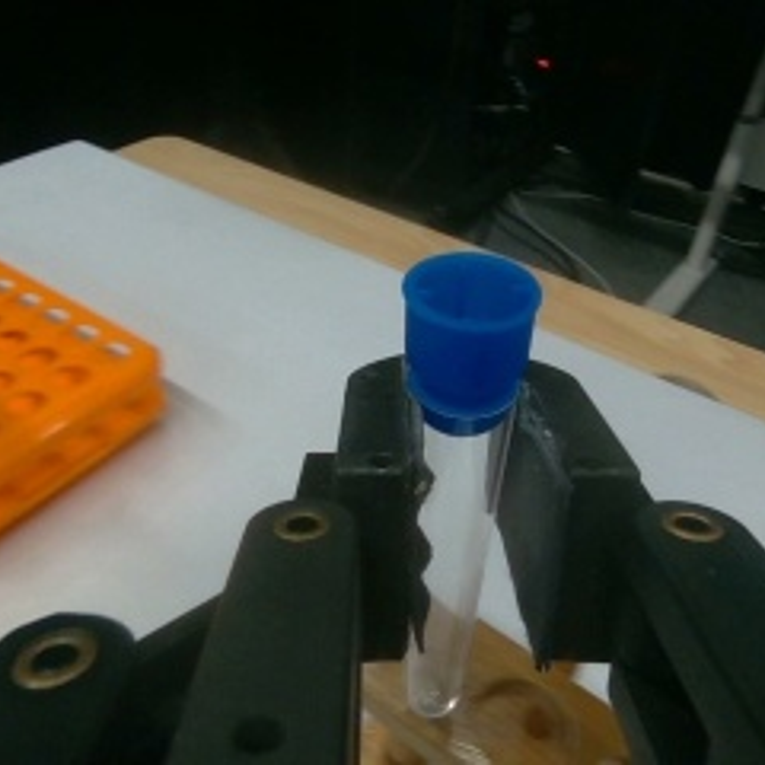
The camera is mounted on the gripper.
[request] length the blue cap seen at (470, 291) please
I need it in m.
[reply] 0.019 m
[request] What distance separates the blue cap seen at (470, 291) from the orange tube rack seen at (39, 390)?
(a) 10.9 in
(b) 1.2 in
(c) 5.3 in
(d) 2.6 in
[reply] (a) 10.9 in
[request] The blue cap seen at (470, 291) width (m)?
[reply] 0.012 m
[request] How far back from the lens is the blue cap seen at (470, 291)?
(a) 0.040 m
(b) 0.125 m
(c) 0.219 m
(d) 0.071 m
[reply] (d) 0.071 m
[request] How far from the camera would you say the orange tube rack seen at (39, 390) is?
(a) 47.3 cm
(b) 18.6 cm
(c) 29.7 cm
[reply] (c) 29.7 cm
